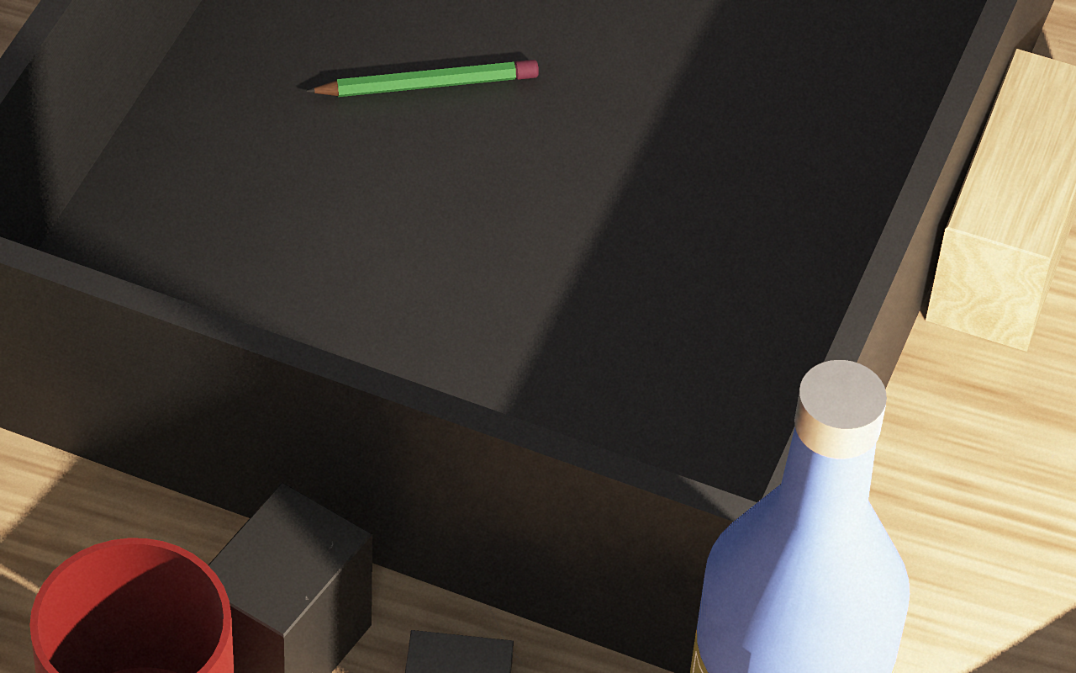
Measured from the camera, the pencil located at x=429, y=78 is 1.64 m away.
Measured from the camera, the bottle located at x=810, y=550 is 1.21 m away.
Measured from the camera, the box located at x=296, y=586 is 1.39 m away.
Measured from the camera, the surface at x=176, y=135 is 1.62 m away.
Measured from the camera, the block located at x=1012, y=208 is 1.53 m away.
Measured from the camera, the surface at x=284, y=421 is 1.42 m away.
